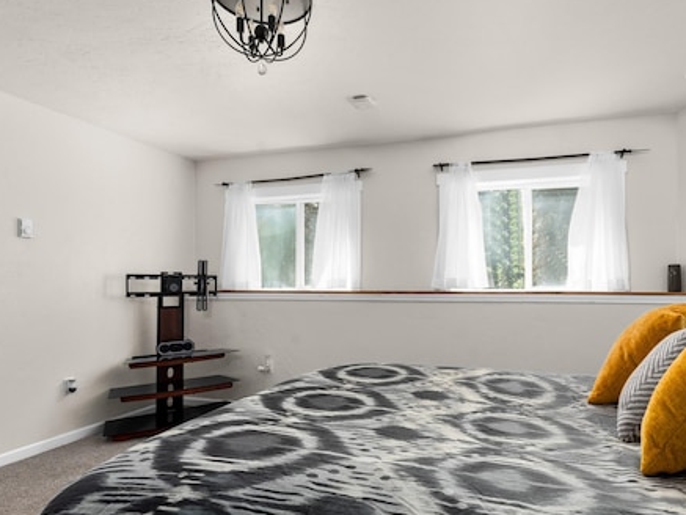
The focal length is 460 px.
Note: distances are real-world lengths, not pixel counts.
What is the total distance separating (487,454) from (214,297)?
12.6 feet

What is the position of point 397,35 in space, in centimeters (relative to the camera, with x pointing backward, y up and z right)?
(-241, 112, 29)

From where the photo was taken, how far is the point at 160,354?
3.94m

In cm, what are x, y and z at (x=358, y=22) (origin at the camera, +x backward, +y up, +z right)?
(-231, 113, 9)

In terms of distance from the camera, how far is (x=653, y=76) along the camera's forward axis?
2.72m

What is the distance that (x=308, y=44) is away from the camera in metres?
2.54

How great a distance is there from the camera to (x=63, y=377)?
3.62 m

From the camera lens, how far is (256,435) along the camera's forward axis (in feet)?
4.31

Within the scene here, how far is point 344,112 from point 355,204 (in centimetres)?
93

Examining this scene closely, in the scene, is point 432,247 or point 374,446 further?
point 432,247

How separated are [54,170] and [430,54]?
2797 millimetres

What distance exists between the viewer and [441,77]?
9.38 feet

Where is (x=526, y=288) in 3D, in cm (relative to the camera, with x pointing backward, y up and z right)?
(-368, -26, 154)

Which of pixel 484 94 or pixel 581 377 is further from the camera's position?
pixel 484 94

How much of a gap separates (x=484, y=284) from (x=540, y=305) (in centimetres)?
50

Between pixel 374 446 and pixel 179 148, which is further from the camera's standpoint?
pixel 179 148

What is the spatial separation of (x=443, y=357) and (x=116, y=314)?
9.05 ft

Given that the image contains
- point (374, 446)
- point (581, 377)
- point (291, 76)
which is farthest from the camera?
point (291, 76)

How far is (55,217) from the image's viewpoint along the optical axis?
3623mm

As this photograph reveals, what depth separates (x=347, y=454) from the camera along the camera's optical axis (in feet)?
3.80

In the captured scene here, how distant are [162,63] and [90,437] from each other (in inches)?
111

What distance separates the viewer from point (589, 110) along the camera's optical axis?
3274 millimetres

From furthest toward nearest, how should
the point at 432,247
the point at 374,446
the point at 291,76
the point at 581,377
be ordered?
the point at 432,247 → the point at 291,76 → the point at 581,377 → the point at 374,446
